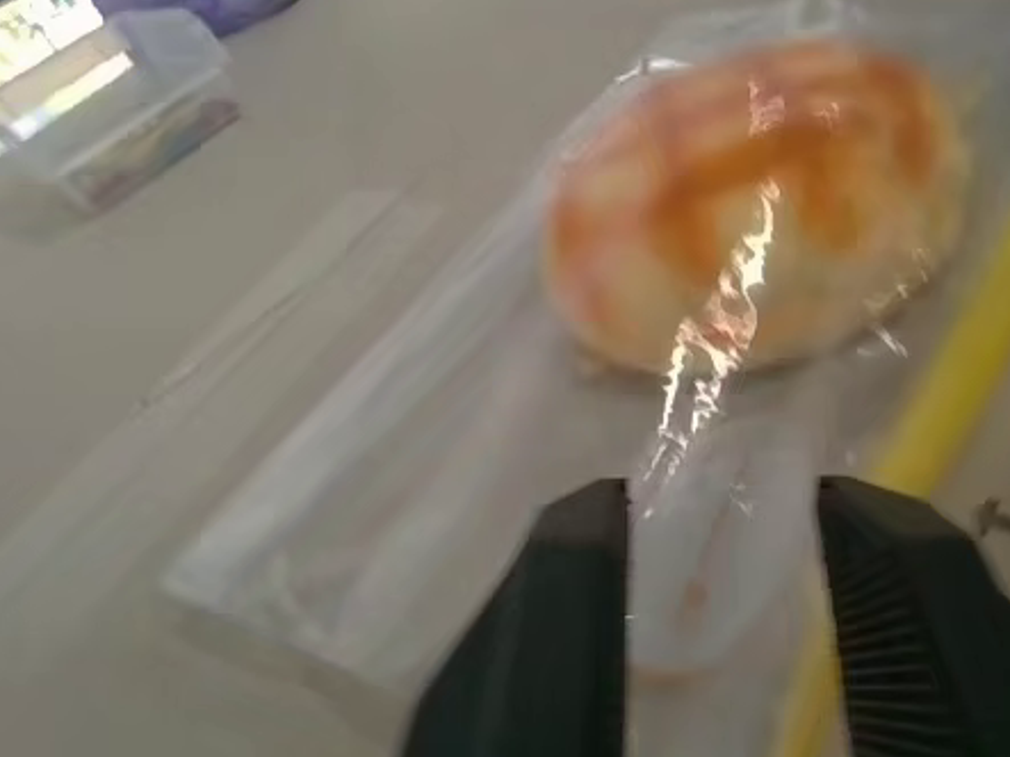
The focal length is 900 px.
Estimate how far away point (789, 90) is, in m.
0.18
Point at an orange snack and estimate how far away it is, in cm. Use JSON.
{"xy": [762, 201], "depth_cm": 16.6}
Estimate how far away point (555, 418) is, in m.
0.18
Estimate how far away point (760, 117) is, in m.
0.18
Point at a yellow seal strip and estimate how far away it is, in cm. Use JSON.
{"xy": [945, 409], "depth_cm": 14.0}
